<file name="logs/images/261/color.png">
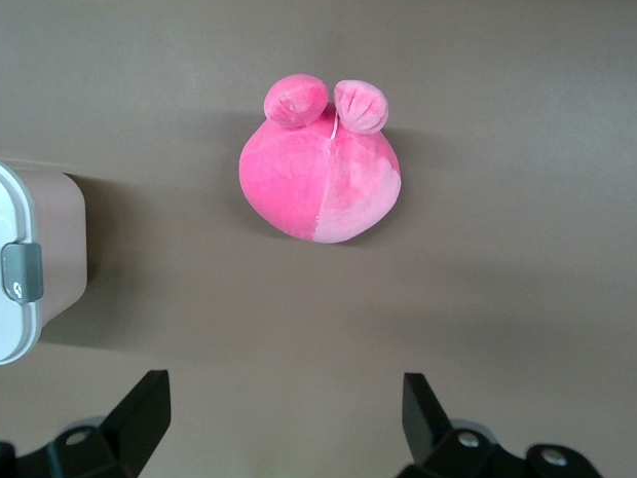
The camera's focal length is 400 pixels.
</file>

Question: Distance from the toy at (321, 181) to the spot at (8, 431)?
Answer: Somewhere around 0.672 m.

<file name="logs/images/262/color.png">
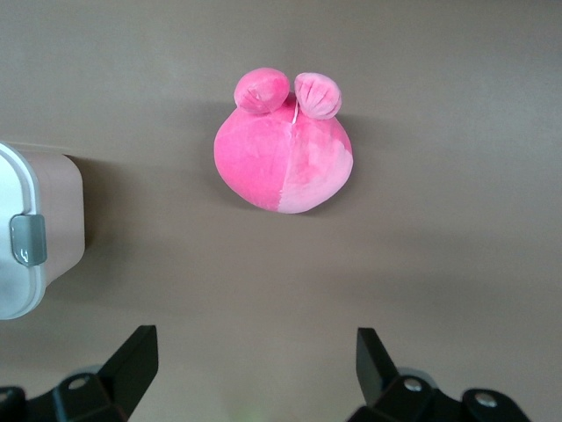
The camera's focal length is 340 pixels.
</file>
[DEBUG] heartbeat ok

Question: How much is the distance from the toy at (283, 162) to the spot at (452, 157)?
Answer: 0.291 m

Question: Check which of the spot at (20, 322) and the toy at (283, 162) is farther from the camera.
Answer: I think the spot at (20, 322).

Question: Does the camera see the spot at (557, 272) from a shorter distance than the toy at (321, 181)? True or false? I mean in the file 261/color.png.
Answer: False.

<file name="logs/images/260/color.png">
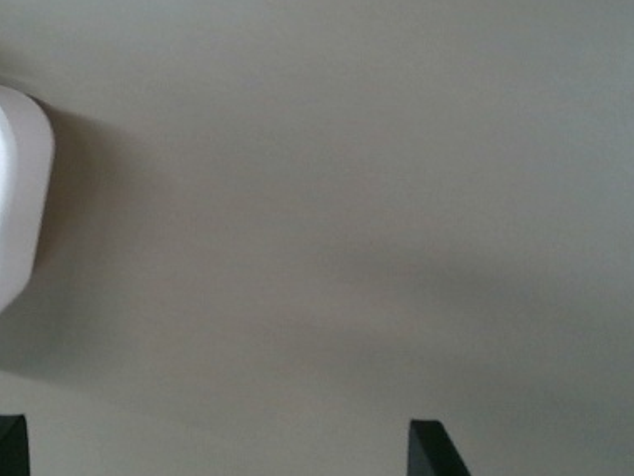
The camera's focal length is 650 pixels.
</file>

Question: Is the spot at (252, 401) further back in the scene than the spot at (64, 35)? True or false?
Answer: True.

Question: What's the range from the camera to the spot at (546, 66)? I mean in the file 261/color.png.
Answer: It's about 0.494 m away.

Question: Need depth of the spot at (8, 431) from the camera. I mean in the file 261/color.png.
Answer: That's 0.641 m.

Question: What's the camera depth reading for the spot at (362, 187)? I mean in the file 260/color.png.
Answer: Maybe 0.548 m.

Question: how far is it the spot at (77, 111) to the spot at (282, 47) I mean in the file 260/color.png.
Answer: Roughly 0.183 m.

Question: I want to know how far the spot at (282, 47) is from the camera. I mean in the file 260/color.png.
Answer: 0.520 m from the camera.

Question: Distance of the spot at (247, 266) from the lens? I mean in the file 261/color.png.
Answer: The depth is 0.566 m.

